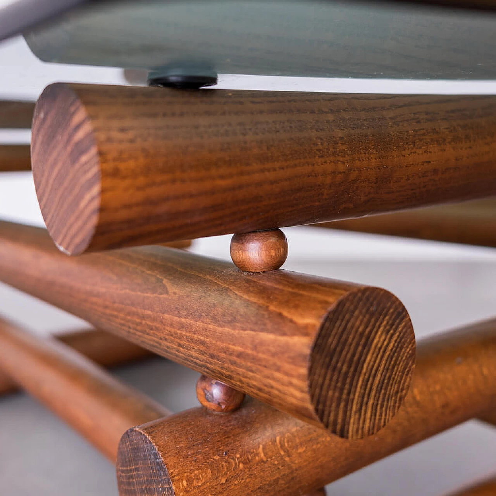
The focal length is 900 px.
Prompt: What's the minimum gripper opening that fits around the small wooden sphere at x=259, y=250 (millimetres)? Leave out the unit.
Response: 26

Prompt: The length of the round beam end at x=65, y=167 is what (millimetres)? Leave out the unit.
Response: 67

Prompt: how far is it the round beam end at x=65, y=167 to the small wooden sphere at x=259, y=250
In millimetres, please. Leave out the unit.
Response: 106

